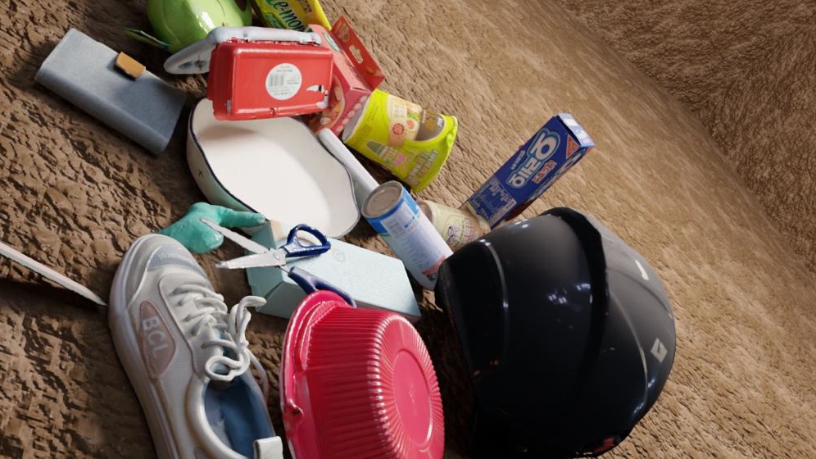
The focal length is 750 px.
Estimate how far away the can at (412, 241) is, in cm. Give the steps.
Opposite edges: (366, 197), (436, 282)
Actual size ~ 12.3 cm
Size in the image = sqrt((436 - 366)**2 + (282 - 197)**2) = 110 px
Depth = focal length * actual size / size in the image = 750 * 12.3 / 110 = 83.9 cm
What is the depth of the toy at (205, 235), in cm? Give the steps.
Opposite edges: (157, 232), (265, 218)
Actual size ~ 9.8 cm
Size in the image = sqrt((265 - 157)**2 + (232 - 218)**2) = 109 px
Depth = focal length * actual size / size in the image = 750 * 9.8 / 109 = 67.4 cm
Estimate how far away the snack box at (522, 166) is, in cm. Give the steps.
Opposite edges: (481, 218), (579, 125)
Actual size ~ 17.7 cm
Size in the image = sqrt((579 - 481)**2 + (218 - 125)**2) = 135 px
Depth = focal length * actual size / size in the image = 750 * 17.7 / 135 = 98.3 cm
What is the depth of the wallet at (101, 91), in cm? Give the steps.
Opposite edges: (51, 51), (175, 127)
Actual size ~ 14.2 cm
Size in the image = sqrt((175 - 51)**2 + (127 - 51)**2) = 145 px
Depth = focal length * actual size / size in the image = 750 * 14.2 / 145 = 73.4 cm
